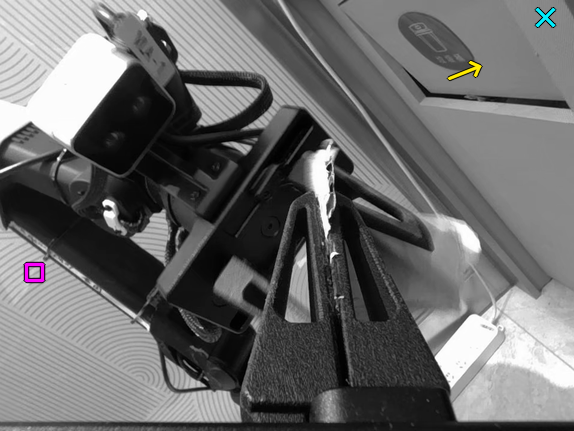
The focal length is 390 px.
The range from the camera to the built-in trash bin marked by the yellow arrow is 42 centimeters.
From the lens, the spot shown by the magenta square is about 77 centimeters away.
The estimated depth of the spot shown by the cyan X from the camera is 27 centimeters.
